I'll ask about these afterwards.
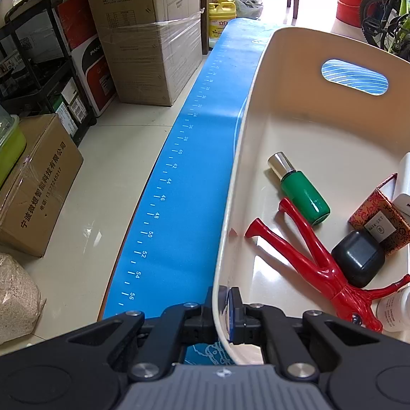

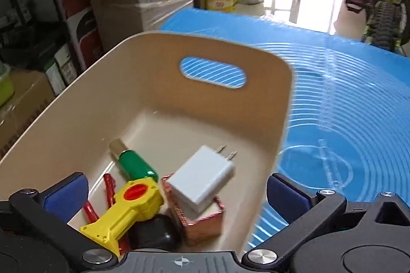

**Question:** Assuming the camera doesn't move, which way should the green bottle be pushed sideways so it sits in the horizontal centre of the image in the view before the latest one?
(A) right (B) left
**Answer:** (B) left

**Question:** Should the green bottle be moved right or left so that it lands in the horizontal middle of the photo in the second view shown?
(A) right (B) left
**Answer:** (A) right

